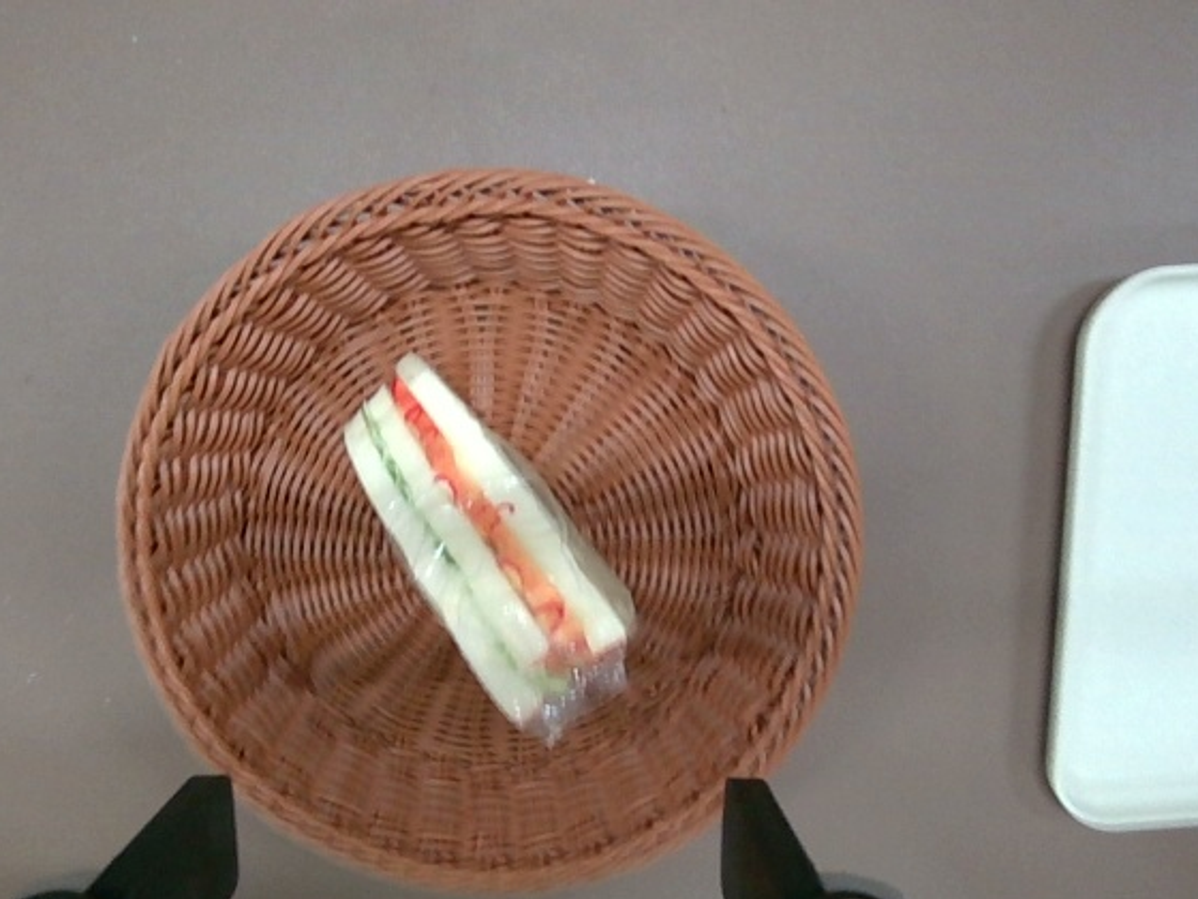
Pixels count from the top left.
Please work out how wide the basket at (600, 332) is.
Roughly 0.287 m.

